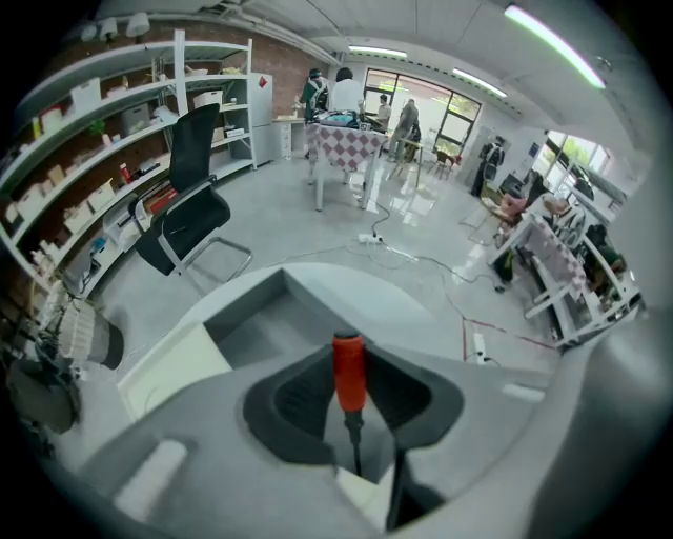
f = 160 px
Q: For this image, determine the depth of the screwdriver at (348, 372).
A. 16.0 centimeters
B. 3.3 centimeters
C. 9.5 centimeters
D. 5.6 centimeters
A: C
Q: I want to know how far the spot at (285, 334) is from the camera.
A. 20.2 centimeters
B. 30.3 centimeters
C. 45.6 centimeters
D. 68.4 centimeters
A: A
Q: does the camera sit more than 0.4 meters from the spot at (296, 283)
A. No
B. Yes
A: A
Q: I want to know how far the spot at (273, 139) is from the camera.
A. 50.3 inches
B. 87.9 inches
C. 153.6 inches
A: B
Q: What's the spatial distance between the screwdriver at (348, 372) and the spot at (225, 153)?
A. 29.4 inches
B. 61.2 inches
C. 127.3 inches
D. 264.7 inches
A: C
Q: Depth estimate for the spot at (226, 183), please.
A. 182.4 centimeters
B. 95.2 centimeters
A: A
